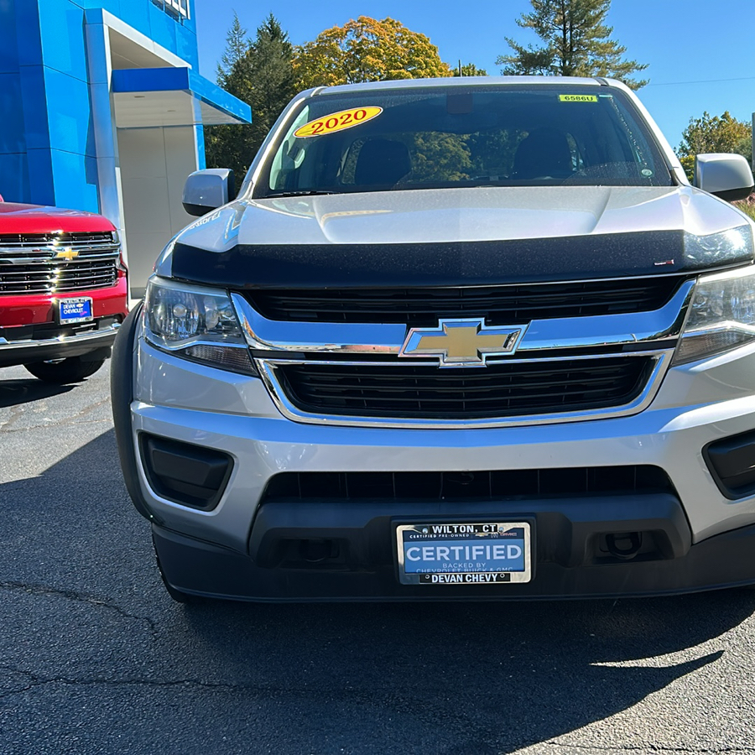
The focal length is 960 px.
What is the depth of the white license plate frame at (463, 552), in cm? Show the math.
Opposite edges: (396, 553), (531, 551)
True span ~ 32.3 cm
Apparent span = sqrt((531 - 396)**2 + (553 - 551)**2) = 135 px
Depth = focal length * true span / apparent span = 960 * 32.3 / 135 = 229.7 cm
